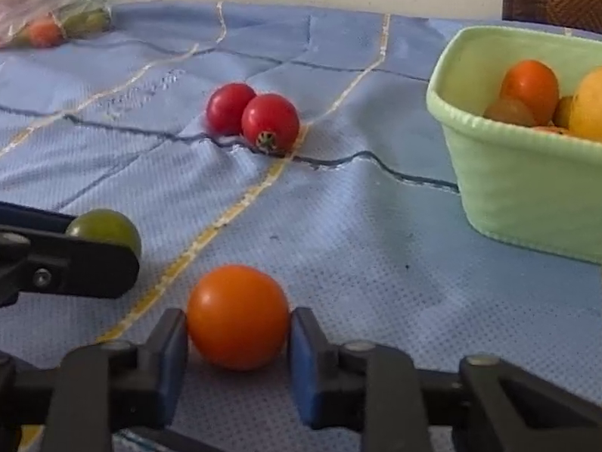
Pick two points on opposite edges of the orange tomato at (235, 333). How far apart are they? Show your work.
Actual size ≈ 2.8 cm
Edge pixels: (233, 371), (241, 265)
Size in the image = sqrt((241 - 233)^2 + (371 - 265)^2) = 106 px
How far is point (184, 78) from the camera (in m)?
0.39
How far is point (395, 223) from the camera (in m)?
0.21
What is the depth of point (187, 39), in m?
0.50
